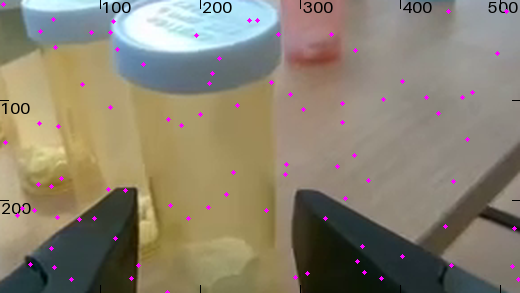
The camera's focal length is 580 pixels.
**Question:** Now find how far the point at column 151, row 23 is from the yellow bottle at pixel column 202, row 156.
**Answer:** Approx. 2 cm

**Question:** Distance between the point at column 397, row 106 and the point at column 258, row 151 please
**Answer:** Approx. 11 cm

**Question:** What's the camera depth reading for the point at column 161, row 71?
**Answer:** Approx. 8 cm

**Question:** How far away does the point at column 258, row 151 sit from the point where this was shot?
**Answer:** Approx. 10 cm

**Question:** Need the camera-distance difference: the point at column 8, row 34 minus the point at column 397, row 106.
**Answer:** Approx. -6 cm

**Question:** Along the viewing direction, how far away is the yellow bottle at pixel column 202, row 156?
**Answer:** Approx. 9 cm

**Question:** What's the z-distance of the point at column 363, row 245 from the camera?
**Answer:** Approx. 8 cm

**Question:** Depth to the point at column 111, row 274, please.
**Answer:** Approx. 7 cm

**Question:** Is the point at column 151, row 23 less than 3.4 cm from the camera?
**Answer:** No

